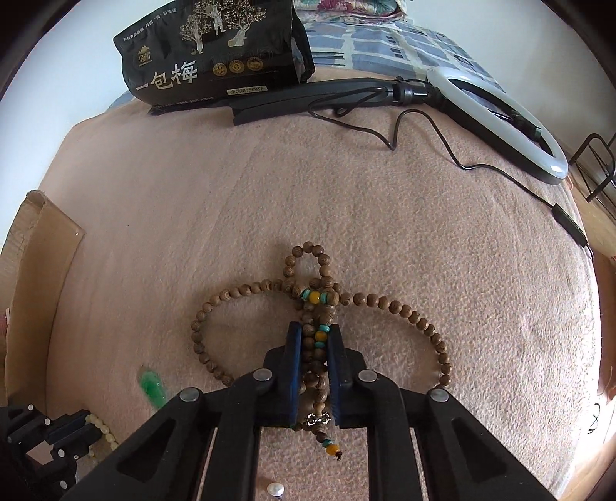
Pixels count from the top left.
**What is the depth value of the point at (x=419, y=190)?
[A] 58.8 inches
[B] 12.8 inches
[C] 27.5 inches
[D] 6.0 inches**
D

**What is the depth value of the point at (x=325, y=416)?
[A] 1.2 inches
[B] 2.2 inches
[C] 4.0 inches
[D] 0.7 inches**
C

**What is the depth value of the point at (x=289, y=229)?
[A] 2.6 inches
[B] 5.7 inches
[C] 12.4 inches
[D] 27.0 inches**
B

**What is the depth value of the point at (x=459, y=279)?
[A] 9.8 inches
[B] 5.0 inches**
B

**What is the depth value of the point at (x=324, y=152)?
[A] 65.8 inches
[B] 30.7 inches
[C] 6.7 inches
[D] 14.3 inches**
C

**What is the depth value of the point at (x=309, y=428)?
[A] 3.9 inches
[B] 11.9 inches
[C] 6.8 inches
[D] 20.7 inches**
A

